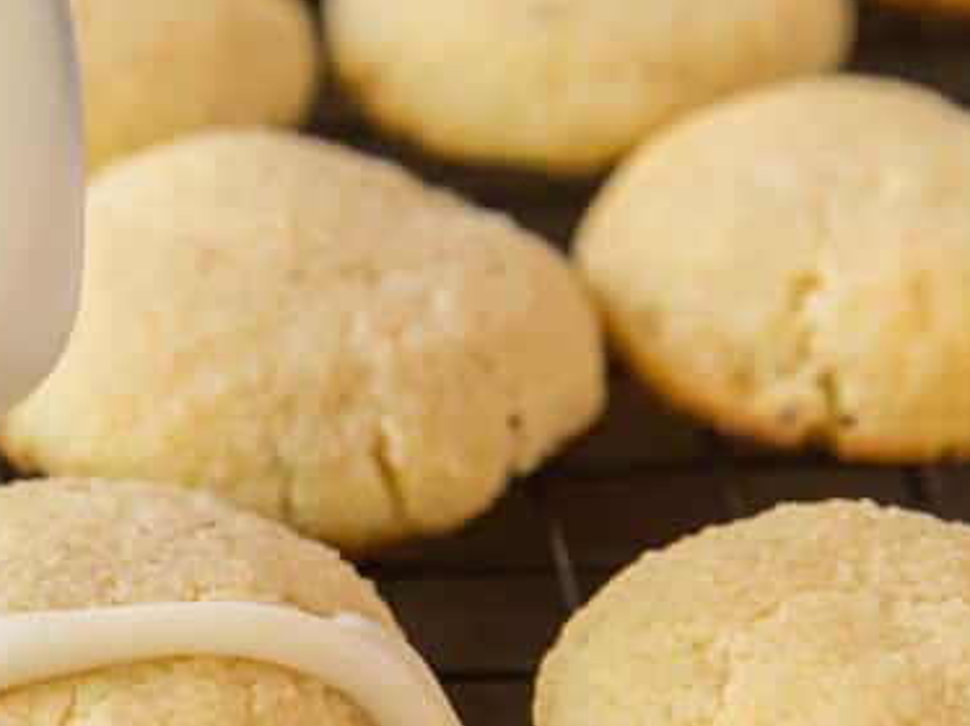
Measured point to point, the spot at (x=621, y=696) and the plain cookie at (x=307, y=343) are 5.1 cm apart.
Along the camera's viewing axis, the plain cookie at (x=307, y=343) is 45.6 cm out.
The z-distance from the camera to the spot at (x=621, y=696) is 42.4 cm.
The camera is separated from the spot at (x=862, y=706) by 41.3 cm.
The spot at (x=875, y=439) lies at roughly 46.4 cm from the camera.
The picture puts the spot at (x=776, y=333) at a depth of 46.7 cm.
